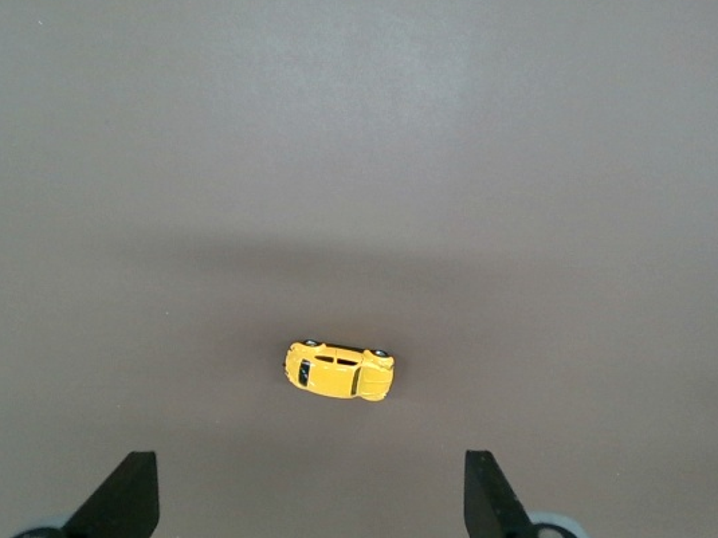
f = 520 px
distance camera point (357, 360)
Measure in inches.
19.7 in.
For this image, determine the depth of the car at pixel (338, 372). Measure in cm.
48.8 cm.
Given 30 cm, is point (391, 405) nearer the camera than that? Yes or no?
No.
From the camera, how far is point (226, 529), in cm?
56.7 cm.
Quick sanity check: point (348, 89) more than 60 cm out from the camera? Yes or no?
No.
